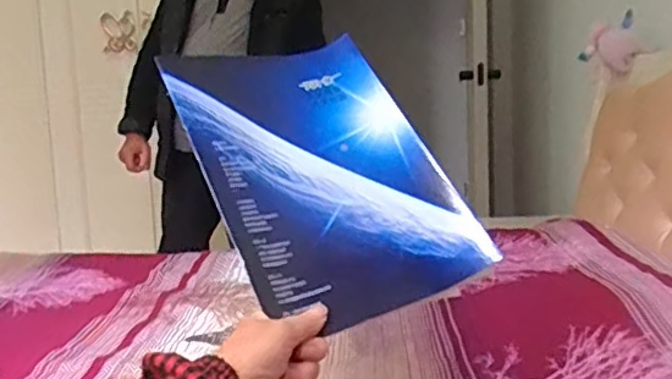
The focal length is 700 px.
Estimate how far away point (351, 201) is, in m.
0.601
